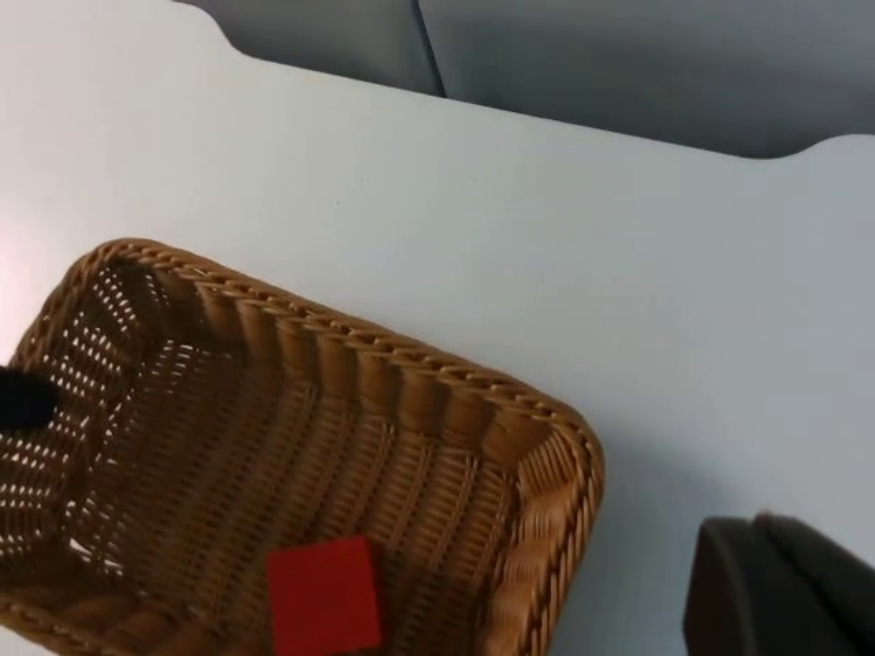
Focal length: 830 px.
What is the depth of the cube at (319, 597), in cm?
42.6
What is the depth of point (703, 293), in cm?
48.1
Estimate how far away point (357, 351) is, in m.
0.431
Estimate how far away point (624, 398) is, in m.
0.472
